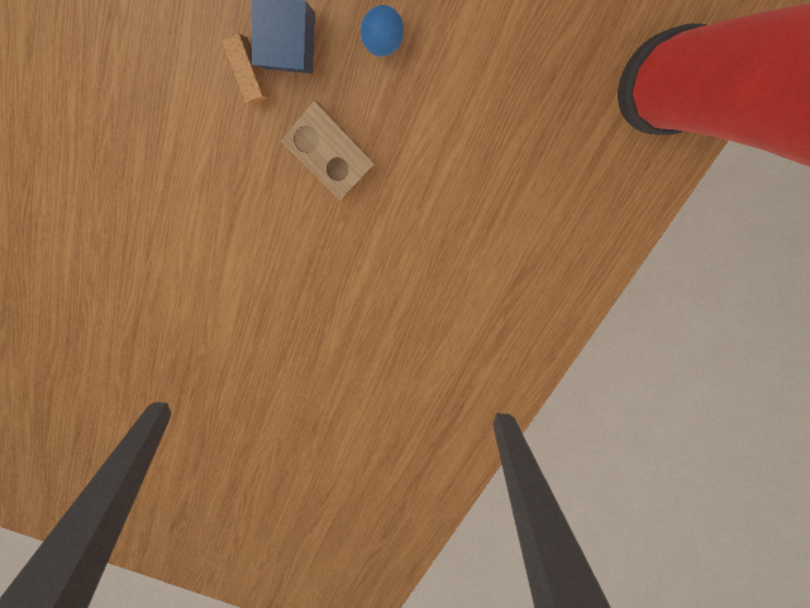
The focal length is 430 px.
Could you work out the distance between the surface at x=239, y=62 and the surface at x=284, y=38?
54 mm
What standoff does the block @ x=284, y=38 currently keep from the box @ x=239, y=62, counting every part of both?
6 mm
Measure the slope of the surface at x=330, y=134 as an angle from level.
0°
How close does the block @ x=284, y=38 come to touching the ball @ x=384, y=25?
47 mm
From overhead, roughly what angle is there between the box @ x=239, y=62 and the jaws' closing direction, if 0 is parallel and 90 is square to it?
71°
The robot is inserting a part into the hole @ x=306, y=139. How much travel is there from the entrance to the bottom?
7 mm
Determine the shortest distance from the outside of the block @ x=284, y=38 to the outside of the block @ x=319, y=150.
25 mm
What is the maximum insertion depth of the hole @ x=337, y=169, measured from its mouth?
18 mm
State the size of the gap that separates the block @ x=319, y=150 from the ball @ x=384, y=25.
67 mm
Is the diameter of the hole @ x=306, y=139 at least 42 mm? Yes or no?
no
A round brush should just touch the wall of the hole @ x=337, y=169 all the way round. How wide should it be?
24 mm
